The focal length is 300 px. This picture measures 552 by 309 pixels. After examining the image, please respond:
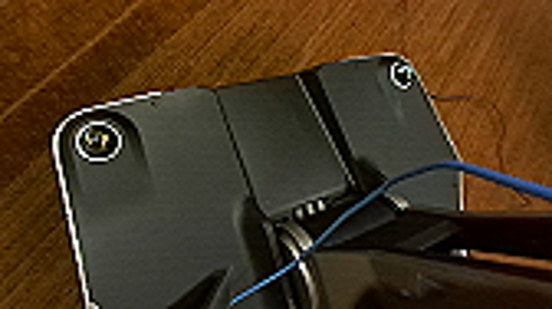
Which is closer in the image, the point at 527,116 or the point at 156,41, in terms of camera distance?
the point at 156,41

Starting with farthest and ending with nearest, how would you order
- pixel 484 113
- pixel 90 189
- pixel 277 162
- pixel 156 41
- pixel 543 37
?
pixel 543 37
pixel 484 113
pixel 156 41
pixel 277 162
pixel 90 189

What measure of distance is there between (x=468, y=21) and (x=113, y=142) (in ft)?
4.769

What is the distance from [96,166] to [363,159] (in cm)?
41.1

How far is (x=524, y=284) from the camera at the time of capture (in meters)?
0.164

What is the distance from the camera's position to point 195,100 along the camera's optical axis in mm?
460

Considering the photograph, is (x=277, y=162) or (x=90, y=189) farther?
(x=277, y=162)

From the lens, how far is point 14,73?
2.084ft

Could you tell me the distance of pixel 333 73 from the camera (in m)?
0.558

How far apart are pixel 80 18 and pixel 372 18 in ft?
2.909

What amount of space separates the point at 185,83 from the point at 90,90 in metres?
0.211

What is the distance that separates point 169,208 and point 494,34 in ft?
5.121

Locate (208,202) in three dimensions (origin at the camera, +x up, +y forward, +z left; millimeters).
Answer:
(-67, 419, 94)

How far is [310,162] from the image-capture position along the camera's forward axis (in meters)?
0.520

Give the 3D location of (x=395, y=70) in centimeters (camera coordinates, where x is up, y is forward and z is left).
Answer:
(16.8, 59.7, -24.0)

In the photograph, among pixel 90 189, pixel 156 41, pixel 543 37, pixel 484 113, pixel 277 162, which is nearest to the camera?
pixel 90 189

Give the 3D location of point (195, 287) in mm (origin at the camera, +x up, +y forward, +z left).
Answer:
(-54, 122, 33)

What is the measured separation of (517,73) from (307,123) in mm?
1315

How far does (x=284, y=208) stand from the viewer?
0.479 meters

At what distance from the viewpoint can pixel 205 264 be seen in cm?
39.5

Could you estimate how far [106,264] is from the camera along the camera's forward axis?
37.4cm

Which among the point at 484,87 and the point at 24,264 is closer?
the point at 24,264

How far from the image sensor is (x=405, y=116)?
0.581 metres
